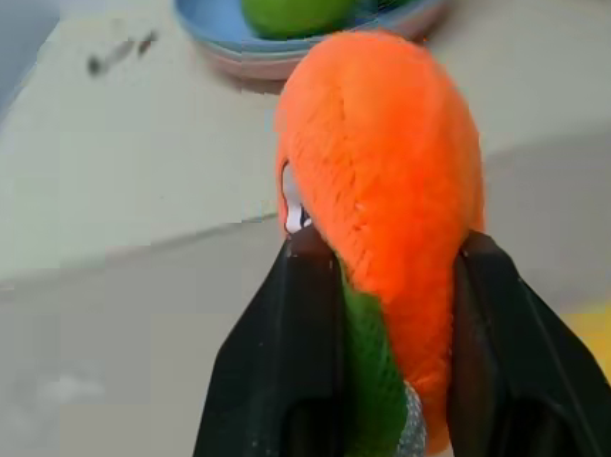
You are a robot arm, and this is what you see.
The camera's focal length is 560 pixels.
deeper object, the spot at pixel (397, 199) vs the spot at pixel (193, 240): The spot at pixel (193, 240)
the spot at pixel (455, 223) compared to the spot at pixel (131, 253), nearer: The spot at pixel (455, 223)
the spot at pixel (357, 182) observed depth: 7.5 centimetres
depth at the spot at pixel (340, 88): 8.3 centimetres
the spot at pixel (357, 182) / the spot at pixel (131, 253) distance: 21.9 centimetres
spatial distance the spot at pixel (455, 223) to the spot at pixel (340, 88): 2.6 centimetres
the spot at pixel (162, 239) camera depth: 27.4 centimetres
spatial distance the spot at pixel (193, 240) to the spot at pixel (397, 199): 20.2 centimetres
